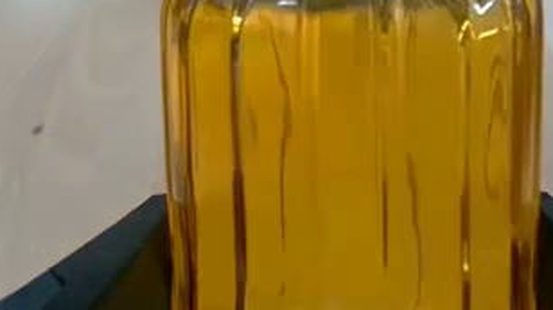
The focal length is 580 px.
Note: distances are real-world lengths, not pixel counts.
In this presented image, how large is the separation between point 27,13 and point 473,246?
25.5 cm

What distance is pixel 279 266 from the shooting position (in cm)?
8.2

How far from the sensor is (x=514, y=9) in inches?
3.10

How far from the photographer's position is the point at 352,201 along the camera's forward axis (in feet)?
0.261

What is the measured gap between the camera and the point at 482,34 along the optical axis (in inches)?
3.02

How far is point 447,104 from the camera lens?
3.06 inches

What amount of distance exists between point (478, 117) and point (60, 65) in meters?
0.208

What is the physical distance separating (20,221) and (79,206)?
0.058 feet

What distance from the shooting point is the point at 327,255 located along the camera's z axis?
0.081 m

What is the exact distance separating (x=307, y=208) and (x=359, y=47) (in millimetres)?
23

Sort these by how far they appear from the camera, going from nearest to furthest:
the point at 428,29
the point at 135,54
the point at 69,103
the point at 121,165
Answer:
the point at 428,29, the point at 121,165, the point at 69,103, the point at 135,54

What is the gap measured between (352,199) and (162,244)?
1.21 inches

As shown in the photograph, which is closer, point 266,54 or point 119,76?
point 266,54

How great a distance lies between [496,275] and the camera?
0.083 meters

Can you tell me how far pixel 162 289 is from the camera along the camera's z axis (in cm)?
9.2

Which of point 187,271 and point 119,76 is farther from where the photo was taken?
point 119,76

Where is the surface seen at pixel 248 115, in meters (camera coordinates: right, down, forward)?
(-0.004, -0.005, 0.079)

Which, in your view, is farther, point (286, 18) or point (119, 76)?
point (119, 76)

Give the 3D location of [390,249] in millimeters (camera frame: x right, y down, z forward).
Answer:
(16, 13, 81)

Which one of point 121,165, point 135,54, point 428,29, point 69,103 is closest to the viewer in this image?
point 428,29

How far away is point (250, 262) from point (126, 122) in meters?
0.152

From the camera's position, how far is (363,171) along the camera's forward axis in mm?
79

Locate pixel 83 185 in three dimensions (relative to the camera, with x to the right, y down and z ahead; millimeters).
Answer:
(-64, 10, 196)
